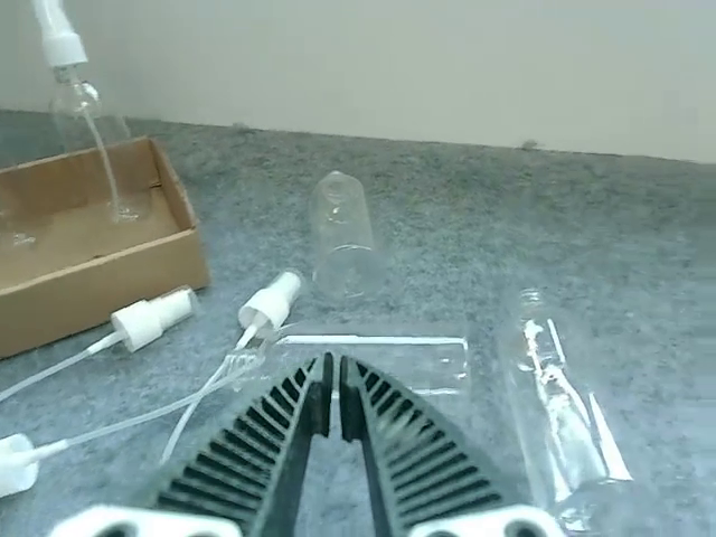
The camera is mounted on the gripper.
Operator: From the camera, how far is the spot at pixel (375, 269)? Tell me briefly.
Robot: 29.3 cm, roughly.
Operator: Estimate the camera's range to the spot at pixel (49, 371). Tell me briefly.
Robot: 25.1 cm from the camera.
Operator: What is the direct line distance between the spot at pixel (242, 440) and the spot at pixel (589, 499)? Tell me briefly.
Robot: Best guess: 16.7 cm.
